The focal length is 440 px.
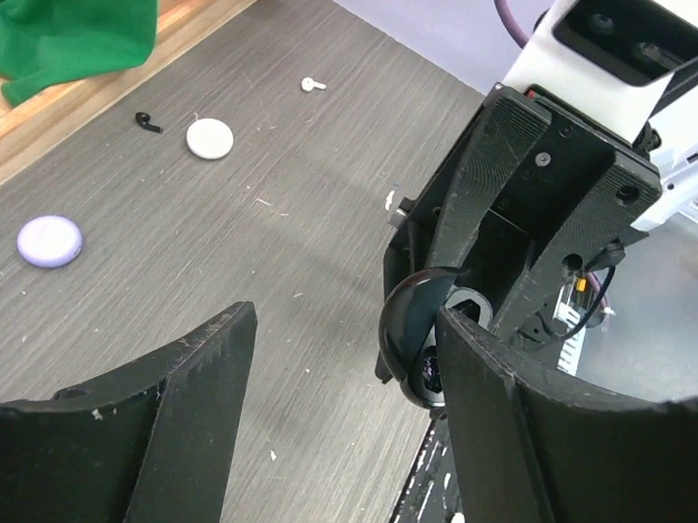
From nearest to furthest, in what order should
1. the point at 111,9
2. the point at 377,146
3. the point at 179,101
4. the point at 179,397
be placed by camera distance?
the point at 179,397, the point at 111,9, the point at 179,101, the point at 377,146

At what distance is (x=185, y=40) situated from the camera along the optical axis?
53.4 cm

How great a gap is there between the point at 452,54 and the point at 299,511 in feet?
2.129

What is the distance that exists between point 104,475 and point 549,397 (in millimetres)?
68

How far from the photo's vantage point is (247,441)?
370mm

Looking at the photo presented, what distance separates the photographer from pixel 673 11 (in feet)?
0.428

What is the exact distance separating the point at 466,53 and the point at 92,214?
56.9 centimetres

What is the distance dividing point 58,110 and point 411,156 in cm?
39.3

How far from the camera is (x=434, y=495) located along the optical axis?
1.279ft

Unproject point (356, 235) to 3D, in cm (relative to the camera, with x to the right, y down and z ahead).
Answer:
(0.9, -2.9, 49.4)

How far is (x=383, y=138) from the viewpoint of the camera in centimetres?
57.4

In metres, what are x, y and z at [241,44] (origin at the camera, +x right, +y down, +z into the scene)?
(-0.143, -0.288, 0.580)

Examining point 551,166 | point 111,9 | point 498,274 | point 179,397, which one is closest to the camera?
point 179,397

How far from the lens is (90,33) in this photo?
44.6 cm

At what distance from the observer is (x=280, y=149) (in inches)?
20.45

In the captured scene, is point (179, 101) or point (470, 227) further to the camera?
point (179, 101)

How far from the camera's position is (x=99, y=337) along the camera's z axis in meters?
0.376

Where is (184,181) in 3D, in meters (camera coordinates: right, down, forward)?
(-0.175, -0.085, 0.466)

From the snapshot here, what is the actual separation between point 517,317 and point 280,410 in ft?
0.894

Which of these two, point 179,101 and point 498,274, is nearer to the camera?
point 498,274

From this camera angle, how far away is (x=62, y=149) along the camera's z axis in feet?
1.454

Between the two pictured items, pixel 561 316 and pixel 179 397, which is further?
pixel 561 316

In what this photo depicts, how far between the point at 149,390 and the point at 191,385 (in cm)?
1.6
